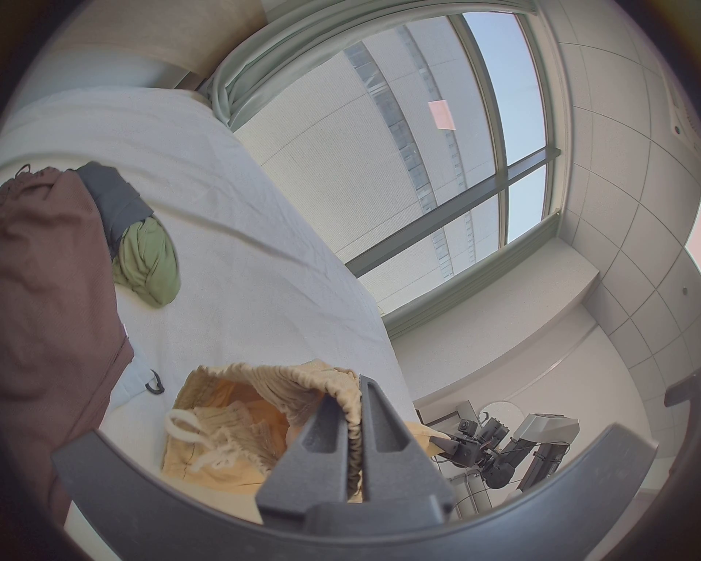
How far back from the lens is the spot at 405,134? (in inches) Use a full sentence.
Looking through the camera, the spot at 405,134 is about 40 inches away.

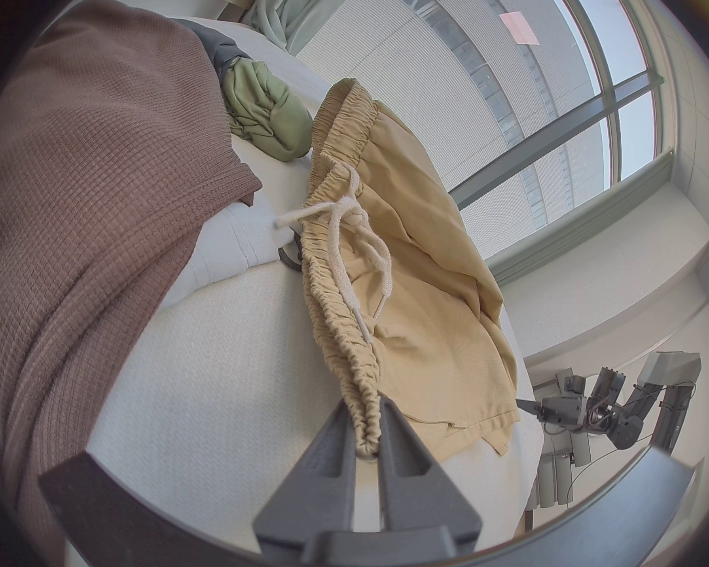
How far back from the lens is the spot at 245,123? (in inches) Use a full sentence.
Looking through the camera, the spot at 245,123 is about 5 inches away.

